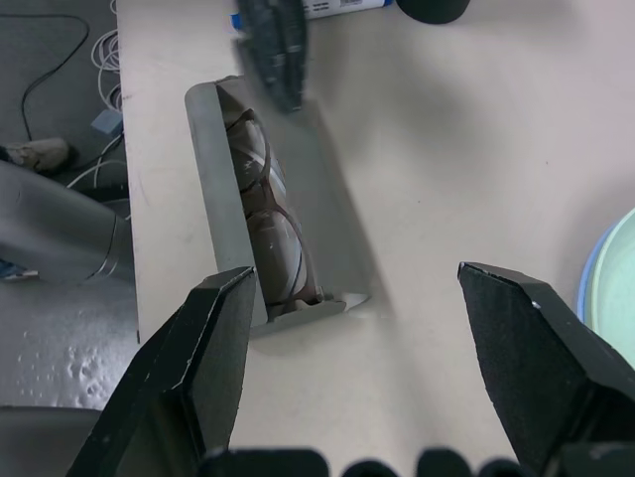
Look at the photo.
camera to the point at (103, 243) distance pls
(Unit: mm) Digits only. 420
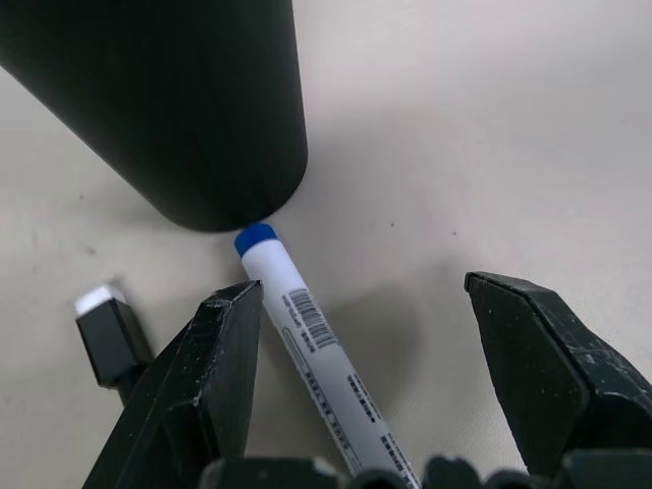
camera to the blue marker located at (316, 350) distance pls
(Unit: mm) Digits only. 105
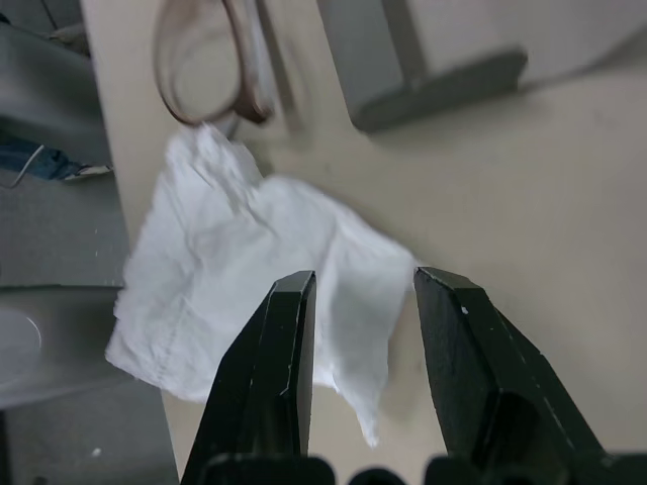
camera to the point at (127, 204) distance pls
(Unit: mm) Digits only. 152
